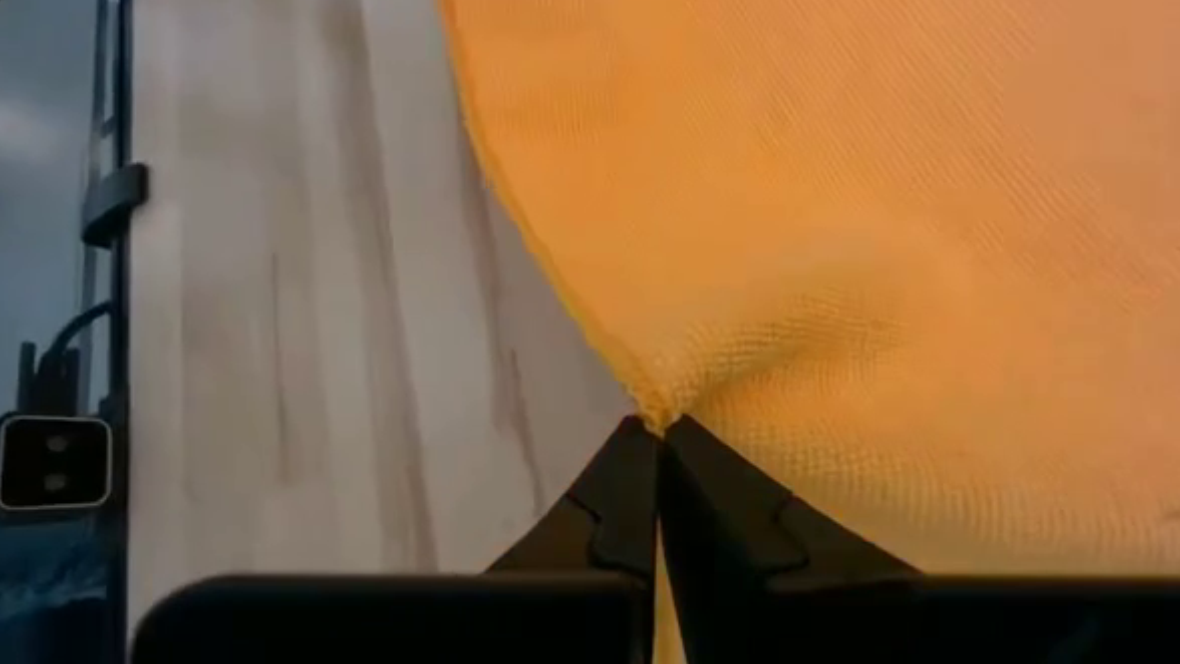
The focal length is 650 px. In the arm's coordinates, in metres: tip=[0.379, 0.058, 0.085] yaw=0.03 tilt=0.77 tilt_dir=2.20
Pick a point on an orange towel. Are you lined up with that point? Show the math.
Orange towel: at (855, 171)
Spot straight below the gripper: (777, 461)
Error right in the image ≈ 0.030 m
Error up in the image ≈ 0.079 m
Image right, in the arm's axes = (cos(yaw), sin(yaw)) = (cos(0.03), sin(0.03)) = (1.000, 0.030)
Image up, in the arm's axes = (-sin(yaw), cos(yaw)) = (-0.030, 1.000)
Move = error right × image right + error up × image up = 0.030 × (1.000, 0.030) + 0.079 × (-0.030, 1.000) = (0.028, 0.080) m
Goal = tip + move = (0.379, 0.058) + (0.028, 0.080) = (0.407, 0.138) m
Length of the move = √(0.028² + 0.080²) = 0.085 m
Lined up (within 0.02 m)? 0.085 ≥ 0.02, so no
